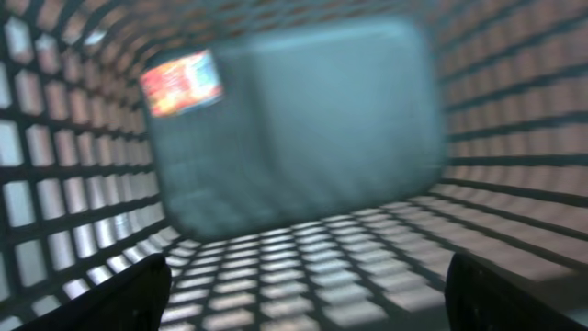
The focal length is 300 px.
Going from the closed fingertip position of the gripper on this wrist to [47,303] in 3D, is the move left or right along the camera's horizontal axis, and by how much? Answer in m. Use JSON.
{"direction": "left", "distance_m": 0.154}

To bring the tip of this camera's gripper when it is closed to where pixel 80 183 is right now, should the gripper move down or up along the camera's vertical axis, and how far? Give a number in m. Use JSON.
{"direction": "up", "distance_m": 0.020}

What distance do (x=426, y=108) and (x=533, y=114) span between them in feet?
0.46

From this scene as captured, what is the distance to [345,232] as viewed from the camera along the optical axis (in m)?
0.30

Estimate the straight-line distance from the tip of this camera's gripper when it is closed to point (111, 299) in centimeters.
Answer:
5.0

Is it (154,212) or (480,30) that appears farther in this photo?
(154,212)

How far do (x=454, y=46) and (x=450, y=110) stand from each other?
7.2 centimetres

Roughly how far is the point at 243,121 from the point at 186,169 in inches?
3.60

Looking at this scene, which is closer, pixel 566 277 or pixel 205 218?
pixel 566 277

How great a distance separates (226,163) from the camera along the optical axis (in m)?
0.37

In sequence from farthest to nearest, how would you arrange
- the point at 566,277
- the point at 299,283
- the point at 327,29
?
the point at 327,29 > the point at 299,283 > the point at 566,277

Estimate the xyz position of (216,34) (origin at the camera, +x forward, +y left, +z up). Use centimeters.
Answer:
(33.7, 9.0, 15.0)

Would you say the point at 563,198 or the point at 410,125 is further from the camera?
the point at 410,125

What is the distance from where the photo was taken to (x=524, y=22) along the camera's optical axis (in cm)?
24.9

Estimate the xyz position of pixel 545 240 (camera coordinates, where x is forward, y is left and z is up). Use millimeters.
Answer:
(198, -168, -50)

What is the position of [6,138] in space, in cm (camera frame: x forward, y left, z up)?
(18.2, 17.7, 1.7)

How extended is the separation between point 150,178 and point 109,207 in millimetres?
81

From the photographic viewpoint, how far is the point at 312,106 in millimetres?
380

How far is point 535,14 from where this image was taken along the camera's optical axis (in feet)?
0.79

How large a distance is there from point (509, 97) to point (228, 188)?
31.1cm

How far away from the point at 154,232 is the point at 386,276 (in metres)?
0.24

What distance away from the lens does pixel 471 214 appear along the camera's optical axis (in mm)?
270

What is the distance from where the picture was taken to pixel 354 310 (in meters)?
0.17

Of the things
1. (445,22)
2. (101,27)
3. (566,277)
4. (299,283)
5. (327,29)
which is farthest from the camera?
(327,29)

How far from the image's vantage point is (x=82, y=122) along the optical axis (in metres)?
0.25

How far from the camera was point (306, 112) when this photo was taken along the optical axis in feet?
1.24

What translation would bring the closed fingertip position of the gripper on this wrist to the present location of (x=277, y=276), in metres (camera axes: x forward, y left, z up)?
(0.138, 0.013, -0.052)
